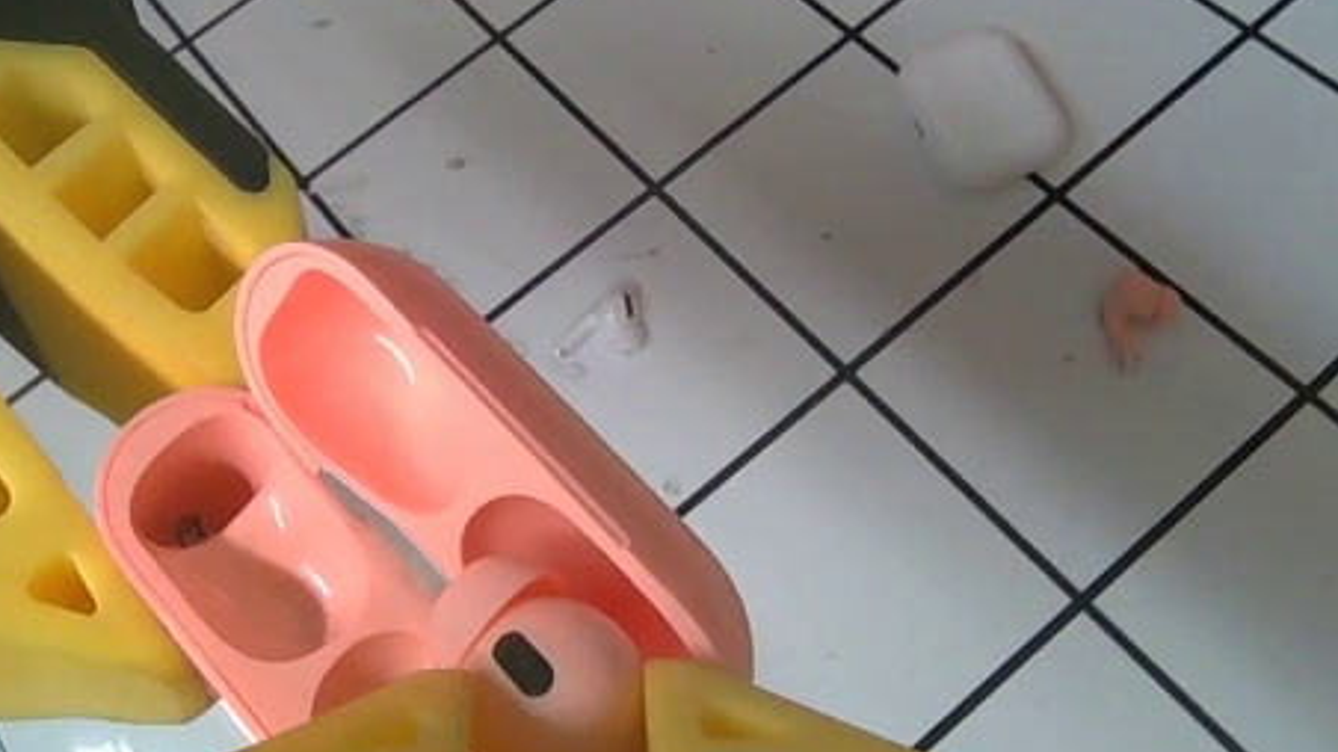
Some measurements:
- How much jaw opening does the small white block at column 987, row 111 require?
A) 9.2 cm B) 4.8 cm
- B) 4.8 cm
